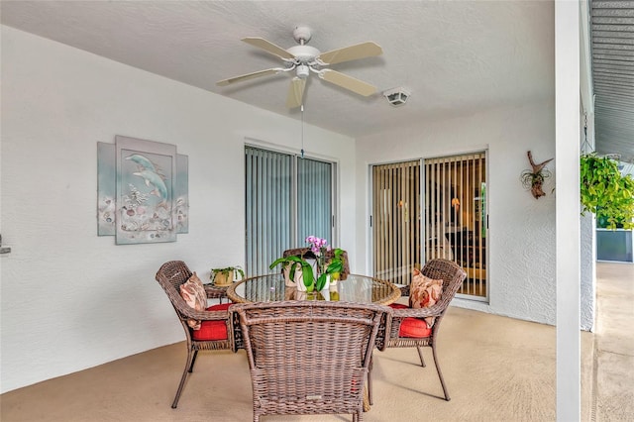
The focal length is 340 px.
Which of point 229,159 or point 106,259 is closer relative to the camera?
point 106,259

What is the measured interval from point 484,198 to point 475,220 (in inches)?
12.2

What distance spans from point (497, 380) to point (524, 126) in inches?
113

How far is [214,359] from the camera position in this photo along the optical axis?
2.89m

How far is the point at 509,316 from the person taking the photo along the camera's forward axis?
13.2 feet

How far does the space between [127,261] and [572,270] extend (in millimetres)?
3077

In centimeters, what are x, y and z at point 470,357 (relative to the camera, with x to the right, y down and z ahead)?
(131, 125, 291)

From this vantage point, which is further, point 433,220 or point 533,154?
point 433,220

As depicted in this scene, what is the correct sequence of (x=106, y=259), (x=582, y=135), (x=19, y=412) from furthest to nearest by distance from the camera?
(x=582, y=135)
(x=106, y=259)
(x=19, y=412)

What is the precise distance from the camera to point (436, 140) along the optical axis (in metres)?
4.60

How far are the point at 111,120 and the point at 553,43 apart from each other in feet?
11.4

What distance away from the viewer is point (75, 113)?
2.65 metres

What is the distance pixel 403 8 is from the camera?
2084mm

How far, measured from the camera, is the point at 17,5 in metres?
2.12

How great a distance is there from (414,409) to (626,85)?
3.34m

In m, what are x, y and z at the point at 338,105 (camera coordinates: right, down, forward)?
(0.24, -1.21, 3.90)

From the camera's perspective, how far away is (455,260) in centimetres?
459

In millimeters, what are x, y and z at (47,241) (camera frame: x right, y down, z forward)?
(-1978, 221, 2492)

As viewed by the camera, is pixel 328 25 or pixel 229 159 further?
pixel 229 159

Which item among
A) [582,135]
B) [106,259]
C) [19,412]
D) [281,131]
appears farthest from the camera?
[281,131]

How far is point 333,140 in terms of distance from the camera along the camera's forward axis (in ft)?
16.8

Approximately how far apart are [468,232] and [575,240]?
3.26 metres

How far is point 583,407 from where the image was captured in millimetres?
2152
